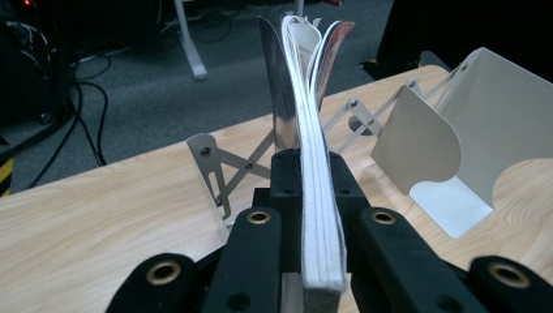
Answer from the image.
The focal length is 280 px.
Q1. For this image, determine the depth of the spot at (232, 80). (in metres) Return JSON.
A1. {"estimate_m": 1.523}

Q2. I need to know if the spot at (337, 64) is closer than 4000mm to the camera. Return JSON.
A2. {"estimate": true}

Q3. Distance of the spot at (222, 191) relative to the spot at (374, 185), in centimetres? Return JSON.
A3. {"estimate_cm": 22.2}

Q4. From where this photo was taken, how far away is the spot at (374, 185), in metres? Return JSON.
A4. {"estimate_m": 0.403}

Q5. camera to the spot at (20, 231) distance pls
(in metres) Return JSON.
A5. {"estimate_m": 0.346}

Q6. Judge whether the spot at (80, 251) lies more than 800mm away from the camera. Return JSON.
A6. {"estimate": false}

